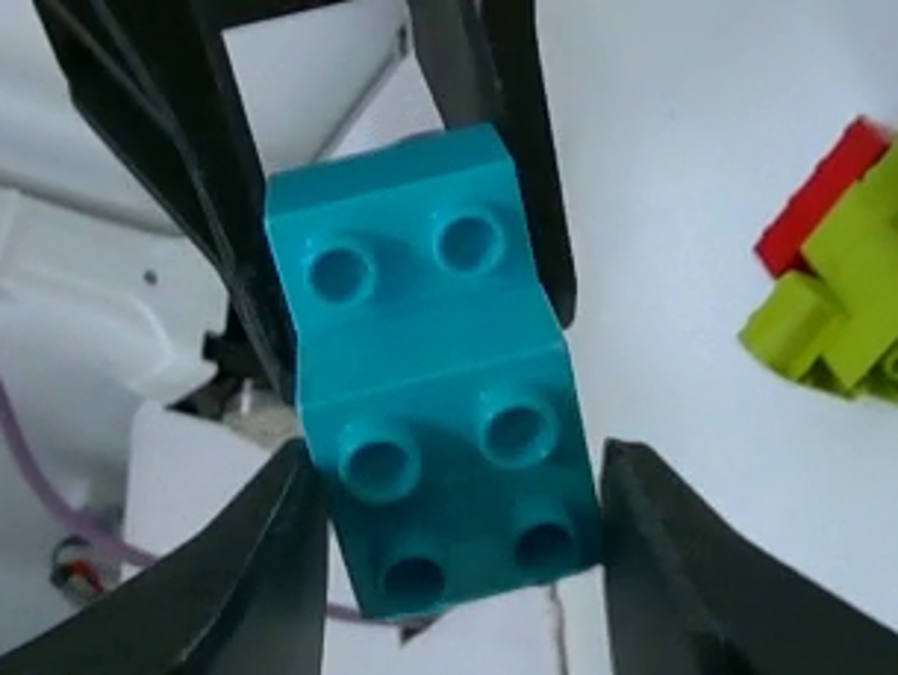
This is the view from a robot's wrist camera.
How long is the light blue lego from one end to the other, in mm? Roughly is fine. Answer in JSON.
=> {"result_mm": 56}
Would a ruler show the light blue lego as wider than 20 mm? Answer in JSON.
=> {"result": true}
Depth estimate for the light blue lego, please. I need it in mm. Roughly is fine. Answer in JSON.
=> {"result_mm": 133}
